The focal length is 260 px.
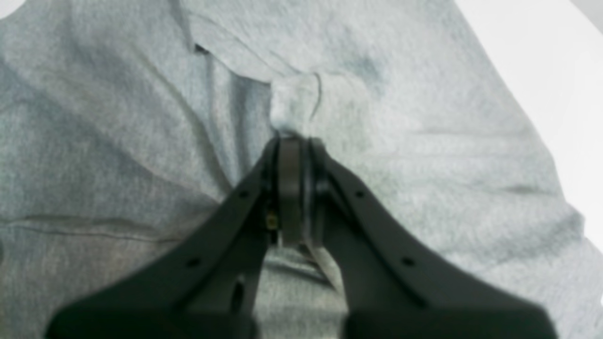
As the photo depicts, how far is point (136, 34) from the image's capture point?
18.6cm

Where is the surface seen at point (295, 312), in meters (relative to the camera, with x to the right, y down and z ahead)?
(-0.004, 0.090, 0.161)

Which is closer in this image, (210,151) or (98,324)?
(98,324)

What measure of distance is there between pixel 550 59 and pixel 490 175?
0.151m

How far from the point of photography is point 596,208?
201 mm

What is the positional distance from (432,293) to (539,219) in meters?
0.191

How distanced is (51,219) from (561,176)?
36.3 centimetres

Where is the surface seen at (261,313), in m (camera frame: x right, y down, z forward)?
(-0.025, 0.089, 0.159)

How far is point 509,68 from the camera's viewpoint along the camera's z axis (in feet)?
0.744

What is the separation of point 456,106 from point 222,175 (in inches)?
7.18

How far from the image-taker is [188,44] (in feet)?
0.621

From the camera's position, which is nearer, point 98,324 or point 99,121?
point 98,324

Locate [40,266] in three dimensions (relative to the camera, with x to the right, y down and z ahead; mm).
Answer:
(-150, 56, 146)

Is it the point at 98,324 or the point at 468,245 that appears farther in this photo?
the point at 468,245

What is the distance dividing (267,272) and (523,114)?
0.233 m

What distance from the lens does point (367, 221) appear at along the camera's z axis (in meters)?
0.072

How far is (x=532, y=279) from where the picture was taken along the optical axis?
0.176 metres

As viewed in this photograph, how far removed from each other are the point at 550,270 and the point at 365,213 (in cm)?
19.5

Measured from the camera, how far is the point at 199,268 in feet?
0.186

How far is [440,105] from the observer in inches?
7.77

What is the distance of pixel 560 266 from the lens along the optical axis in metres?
0.178
